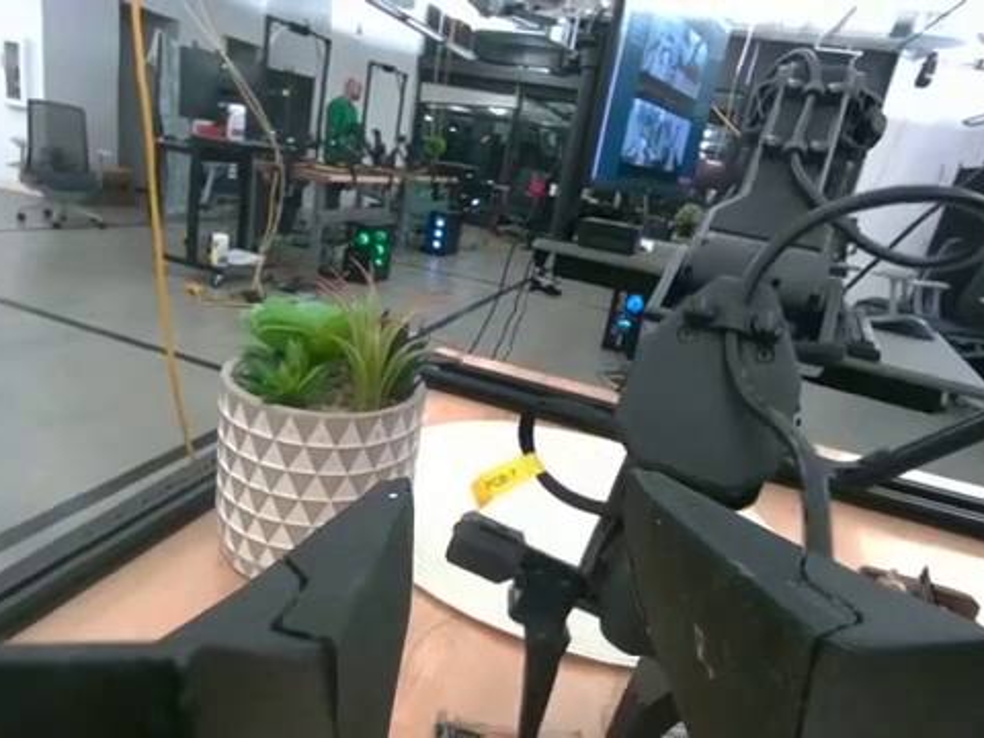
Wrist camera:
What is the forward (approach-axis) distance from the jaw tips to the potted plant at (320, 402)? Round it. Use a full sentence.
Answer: In the pointing direction, the distance still to close between the jaws and the potted plant at (320, 402) is 28 cm.
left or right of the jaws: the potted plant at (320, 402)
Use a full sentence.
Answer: Relative to the gripper, the potted plant at (320, 402) is on the left.
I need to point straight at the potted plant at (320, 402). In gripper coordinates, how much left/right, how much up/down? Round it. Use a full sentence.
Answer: Aligning the claw with the potted plant at (320, 402) in the gripper's own frame takes 9 cm to the left and 10 cm down.
